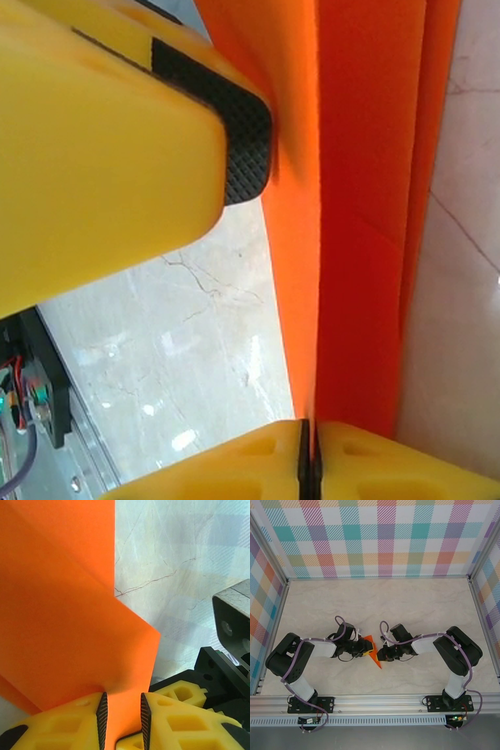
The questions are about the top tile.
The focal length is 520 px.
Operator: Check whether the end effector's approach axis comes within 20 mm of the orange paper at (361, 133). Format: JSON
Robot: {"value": false}
